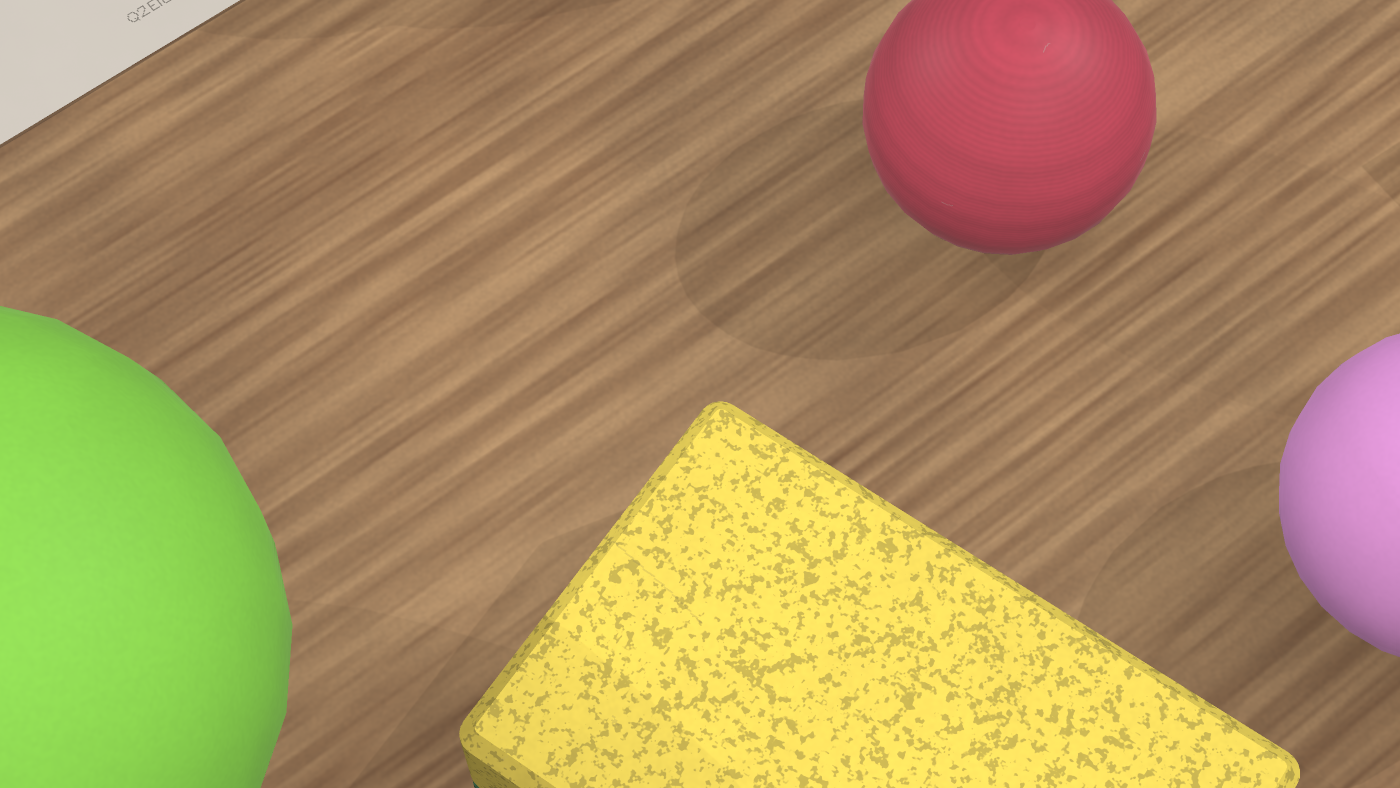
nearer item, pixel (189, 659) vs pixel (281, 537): pixel (189, 659)
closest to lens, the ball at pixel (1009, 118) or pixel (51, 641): pixel (51, 641)
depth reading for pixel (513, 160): 33.3 cm
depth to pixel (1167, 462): 31.2 cm
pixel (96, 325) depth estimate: 32.1 cm
